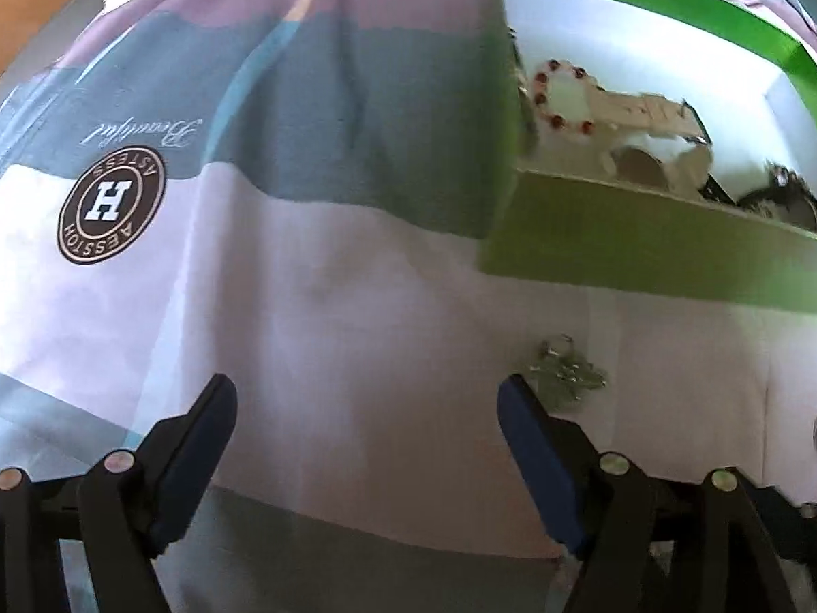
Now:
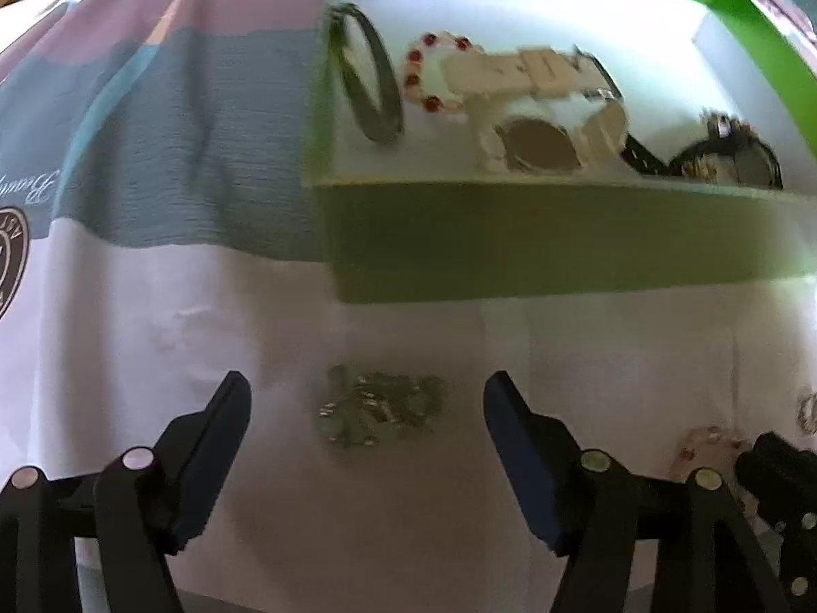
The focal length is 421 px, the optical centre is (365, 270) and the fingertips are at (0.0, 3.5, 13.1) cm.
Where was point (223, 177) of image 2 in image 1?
[377, 151]
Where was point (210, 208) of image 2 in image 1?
[367, 176]
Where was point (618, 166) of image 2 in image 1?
[696, 198]
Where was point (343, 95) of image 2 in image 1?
[517, 103]
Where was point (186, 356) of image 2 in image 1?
[335, 300]
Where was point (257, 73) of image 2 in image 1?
[402, 67]
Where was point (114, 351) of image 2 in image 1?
[263, 287]
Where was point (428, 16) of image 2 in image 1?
[547, 42]
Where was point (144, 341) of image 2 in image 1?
[293, 283]
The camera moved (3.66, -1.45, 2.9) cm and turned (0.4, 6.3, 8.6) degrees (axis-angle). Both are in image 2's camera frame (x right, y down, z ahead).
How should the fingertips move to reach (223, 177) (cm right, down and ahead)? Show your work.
Same point in image 1: (377, 151)
Lens distortion: too large to triangulate
Depth by eye ≈ 17.2 cm
Right of the camera ≈ -6.1 cm
Down from the camera ≈ -4.0 cm
From the fingertips = (right, down, depth) − fingertips = (-6.1, -4.0, 17.2) − (0.0, 3.5, 13.1) = (-6.1, -7.5, 4.1) cm
Would closing now pinch that exact spot? no
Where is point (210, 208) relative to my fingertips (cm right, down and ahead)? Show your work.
Same point in image 1: (367, 176)
Lens distortion: too large to triangulate
Depth by eye ≈ 16.5 cm
Right of the camera ≈ -6.4 cm
Down from the camera ≈ -2.6 cm
From the fingertips = (right, down, depth) − fingertips = (-6.4, -2.6, 16.5) − (0.0, 3.5, 13.1) = (-6.4, -6.1, 3.4) cm
Would closing now pinch that exact spot? no
